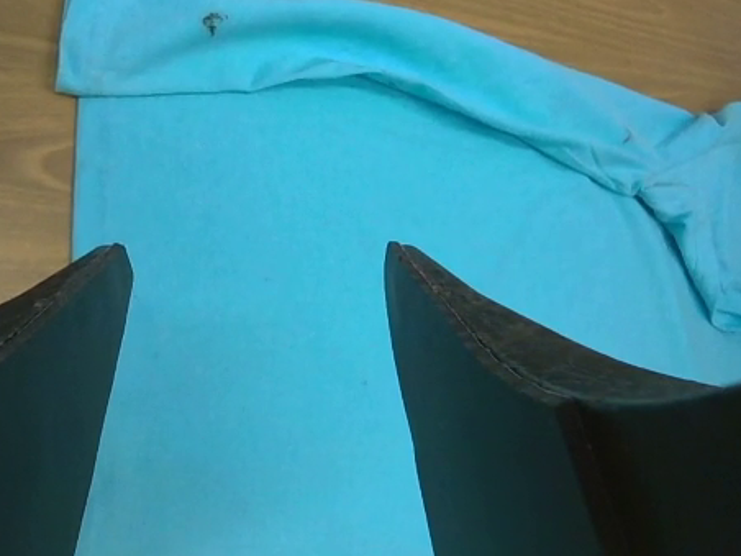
Does the gripper overshoot the cloth at (631, 222) with its fingertips when it advances 87 mm in its pointing direction? Return a boolean.
=> False
Which way do we move the cloth at (631, 222) to line it up with the gripper, right or left in the photo?
=> Left.
